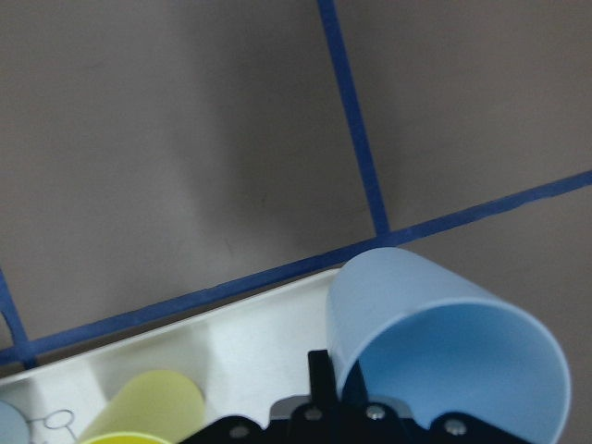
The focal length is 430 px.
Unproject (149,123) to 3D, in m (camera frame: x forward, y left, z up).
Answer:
(0.259, 0.090, 0.061)

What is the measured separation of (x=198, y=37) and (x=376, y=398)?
223mm

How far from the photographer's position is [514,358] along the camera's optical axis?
15.6 centimetres

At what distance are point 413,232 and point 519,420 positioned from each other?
0.156 m

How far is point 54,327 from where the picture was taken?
270 millimetres

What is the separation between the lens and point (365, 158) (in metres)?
0.278

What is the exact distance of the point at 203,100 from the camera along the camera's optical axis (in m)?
0.261

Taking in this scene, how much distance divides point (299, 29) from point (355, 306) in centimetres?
18.6

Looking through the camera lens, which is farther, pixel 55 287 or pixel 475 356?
pixel 55 287

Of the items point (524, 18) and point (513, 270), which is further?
point (513, 270)

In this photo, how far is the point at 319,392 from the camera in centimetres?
12.7

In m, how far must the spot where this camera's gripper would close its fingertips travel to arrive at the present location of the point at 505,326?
0.068

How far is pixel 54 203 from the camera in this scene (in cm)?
26.0

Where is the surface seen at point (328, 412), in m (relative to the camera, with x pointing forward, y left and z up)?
(0.116, -0.008, -0.051)

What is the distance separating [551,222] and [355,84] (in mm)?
169

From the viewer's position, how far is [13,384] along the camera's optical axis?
10.54 inches

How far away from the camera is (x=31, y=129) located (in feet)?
0.828

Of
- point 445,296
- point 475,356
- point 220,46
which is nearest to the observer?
point 445,296

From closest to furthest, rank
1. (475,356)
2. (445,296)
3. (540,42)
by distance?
(445,296) → (475,356) → (540,42)

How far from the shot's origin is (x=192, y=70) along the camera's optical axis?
0.258 m

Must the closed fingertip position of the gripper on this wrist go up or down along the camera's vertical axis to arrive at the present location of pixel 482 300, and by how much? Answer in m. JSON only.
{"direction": "up", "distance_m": 0.034}

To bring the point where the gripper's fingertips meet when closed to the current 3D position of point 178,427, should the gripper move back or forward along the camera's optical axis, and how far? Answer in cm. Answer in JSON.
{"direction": "forward", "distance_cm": 6.0}

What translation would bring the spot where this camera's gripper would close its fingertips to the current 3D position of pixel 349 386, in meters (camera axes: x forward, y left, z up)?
(-0.029, -0.003, 0.008)

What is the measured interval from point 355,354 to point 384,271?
0.145 feet

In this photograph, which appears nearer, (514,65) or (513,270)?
(514,65)

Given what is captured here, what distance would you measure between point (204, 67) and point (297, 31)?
0.060 metres

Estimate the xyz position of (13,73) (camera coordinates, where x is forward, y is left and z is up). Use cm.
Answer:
(24.7, 16.5, 8.7)
